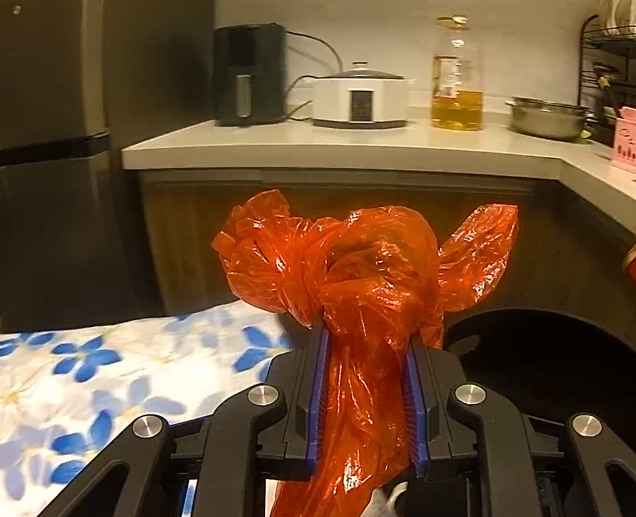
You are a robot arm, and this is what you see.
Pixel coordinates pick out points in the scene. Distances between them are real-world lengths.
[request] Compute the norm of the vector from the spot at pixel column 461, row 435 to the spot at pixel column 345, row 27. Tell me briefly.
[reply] roughly 130.1 centimetres
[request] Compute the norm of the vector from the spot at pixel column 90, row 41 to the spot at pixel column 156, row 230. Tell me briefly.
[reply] roughly 47.9 centimetres
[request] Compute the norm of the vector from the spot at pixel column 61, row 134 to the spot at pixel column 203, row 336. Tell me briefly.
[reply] roughly 59.3 centimetres
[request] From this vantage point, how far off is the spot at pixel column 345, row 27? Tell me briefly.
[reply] 110.0 centimetres.
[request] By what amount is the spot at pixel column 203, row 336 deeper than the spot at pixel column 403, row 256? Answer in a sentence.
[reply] That's about 35.8 centimetres.
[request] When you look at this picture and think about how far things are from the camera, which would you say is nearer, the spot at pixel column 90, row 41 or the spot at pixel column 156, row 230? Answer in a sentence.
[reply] The spot at pixel column 90, row 41 is nearer.
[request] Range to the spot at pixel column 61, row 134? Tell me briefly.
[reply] Roughly 67.9 centimetres.
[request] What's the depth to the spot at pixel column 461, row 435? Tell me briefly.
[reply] 6.7 centimetres.
